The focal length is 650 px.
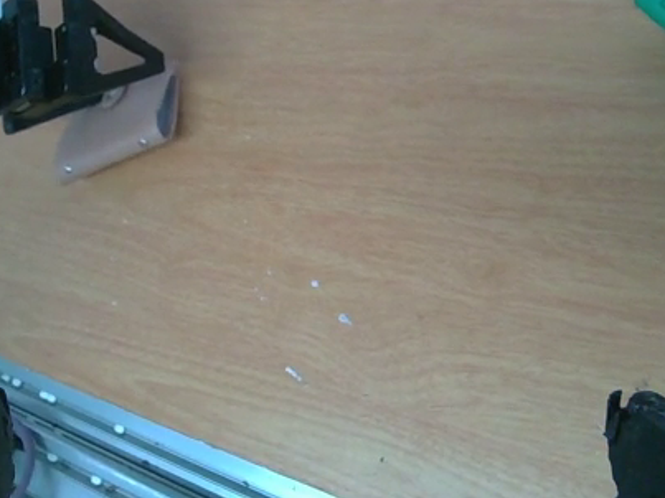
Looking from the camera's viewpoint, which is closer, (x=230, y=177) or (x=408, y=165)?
(x=408, y=165)

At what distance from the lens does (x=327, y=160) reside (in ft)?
1.367

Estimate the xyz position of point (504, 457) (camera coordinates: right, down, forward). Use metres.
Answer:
(0.087, 0.105, 0.342)

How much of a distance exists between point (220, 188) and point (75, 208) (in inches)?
5.31

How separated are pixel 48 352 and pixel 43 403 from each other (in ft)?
0.120

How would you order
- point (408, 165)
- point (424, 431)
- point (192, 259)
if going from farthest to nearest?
point (192, 259) → point (408, 165) → point (424, 431)

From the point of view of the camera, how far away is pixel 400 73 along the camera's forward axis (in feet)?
1.338

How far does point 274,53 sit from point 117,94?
4.75 inches

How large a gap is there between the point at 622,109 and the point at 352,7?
0.188m

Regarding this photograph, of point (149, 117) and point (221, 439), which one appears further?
point (149, 117)

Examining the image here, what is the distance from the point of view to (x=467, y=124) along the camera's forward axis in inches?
15.09

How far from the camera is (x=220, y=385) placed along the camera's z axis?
16.35 inches

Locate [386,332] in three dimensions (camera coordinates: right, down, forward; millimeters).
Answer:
(31, 47, 379)

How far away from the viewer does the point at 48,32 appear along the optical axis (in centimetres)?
38.0

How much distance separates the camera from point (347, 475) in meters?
0.372

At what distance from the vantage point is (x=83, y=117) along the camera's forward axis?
0.485m

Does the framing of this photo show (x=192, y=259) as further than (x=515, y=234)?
Yes

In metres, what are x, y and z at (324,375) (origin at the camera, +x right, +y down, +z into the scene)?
(-0.005, 0.074, 0.389)

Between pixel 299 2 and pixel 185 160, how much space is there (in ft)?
0.461

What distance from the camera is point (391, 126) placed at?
0.403 meters

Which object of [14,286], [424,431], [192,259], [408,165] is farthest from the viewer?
[14,286]

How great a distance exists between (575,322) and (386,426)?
0.115 metres

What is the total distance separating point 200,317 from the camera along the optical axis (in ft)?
1.416
